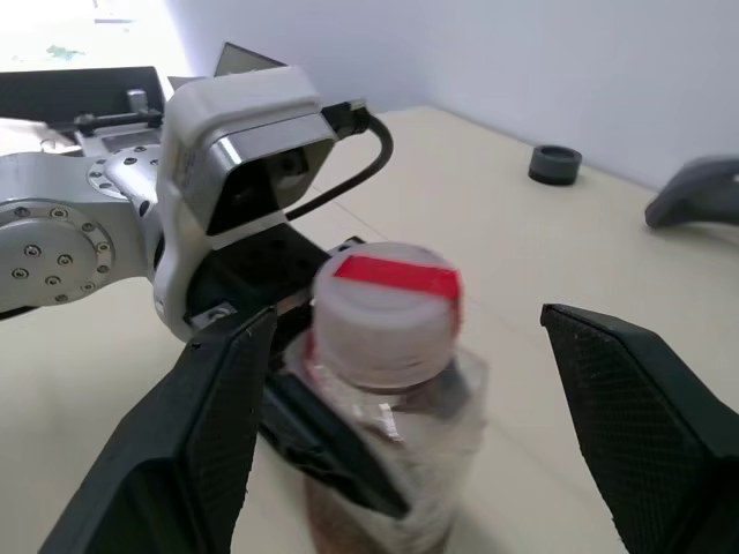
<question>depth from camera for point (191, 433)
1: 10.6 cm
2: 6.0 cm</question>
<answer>2</answer>
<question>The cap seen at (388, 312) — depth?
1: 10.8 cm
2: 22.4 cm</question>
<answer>1</answer>
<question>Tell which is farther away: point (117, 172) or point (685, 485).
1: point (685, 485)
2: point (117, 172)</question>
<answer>2</answer>
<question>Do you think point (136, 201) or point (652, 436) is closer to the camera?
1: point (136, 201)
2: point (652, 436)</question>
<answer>2</answer>
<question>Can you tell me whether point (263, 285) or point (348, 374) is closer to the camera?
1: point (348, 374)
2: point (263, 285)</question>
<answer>1</answer>
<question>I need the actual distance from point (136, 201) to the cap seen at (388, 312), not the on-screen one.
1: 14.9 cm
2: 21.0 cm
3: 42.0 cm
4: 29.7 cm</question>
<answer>1</answer>
